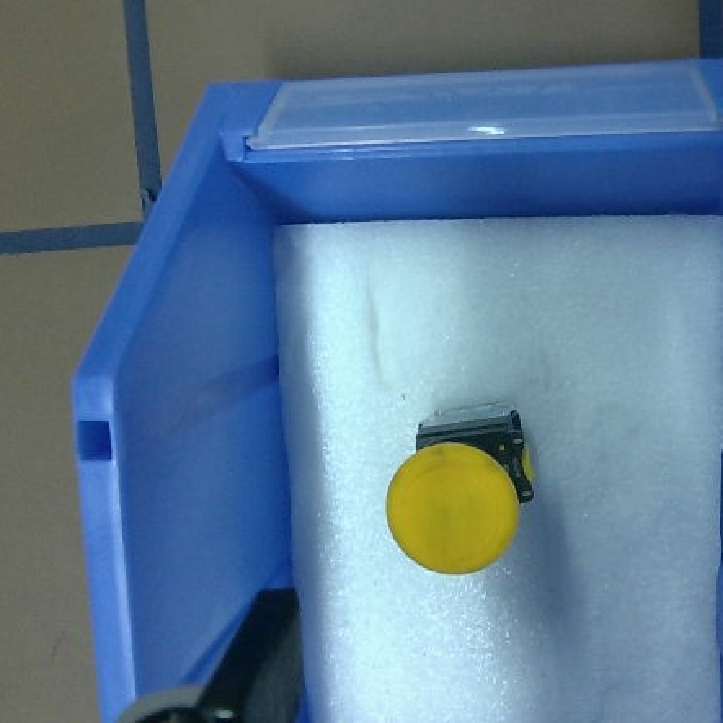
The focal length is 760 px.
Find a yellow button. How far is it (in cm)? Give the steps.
Location: (452, 506)
Edge pixels: (405, 462), (499, 555)
Span in pixels = √((499 − 405)² + (555 − 462)²) = 132 px
Real span ≈ 3.8 cm
Depth = focal length × real span ÷ span in pixels = 760 × 3.8 ÷ 132 = 21.9 cm
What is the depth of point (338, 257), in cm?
29.0
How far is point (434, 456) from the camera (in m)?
0.215
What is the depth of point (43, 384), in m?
0.339
